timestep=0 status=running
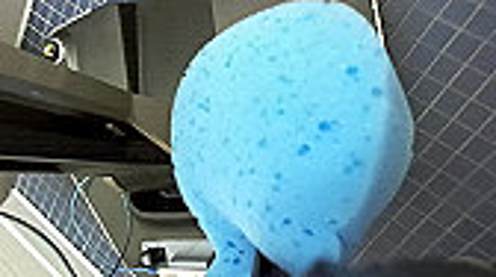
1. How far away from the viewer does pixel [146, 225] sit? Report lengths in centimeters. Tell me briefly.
The camera is 46.3 centimeters from pixel [146, 225].
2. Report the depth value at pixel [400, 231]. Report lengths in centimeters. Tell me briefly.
The depth is 63.6 centimeters.
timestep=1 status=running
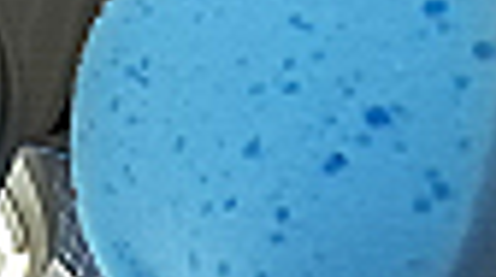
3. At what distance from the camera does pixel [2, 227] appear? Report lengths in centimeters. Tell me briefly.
I'd say 68.3 centimeters.
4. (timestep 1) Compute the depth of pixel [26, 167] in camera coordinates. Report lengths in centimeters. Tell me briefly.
It's about 68.0 centimeters away.
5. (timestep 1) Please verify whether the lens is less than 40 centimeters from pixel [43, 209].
no
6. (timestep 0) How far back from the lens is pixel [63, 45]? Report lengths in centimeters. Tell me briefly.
It's roughly 52.4 centimeters from the lens.
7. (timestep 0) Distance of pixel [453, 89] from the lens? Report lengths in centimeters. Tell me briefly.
Estimated at 55.5 centimeters.
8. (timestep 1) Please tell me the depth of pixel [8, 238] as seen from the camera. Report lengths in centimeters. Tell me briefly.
The depth is 68.1 centimeters.
